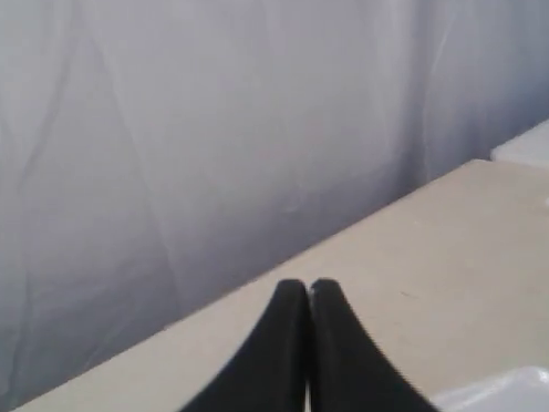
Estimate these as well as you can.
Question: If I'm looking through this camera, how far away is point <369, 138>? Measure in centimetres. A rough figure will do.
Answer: The camera is 98 centimetres from point <369, 138>.

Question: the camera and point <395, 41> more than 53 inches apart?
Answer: nope

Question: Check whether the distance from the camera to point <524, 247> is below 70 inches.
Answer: yep

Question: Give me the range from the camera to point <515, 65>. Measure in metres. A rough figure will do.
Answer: It's 1.17 metres away.

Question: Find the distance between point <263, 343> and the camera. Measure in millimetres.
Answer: I'd estimate 89 millimetres.

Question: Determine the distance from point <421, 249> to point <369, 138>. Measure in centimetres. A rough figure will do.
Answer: Straight line: 28 centimetres.

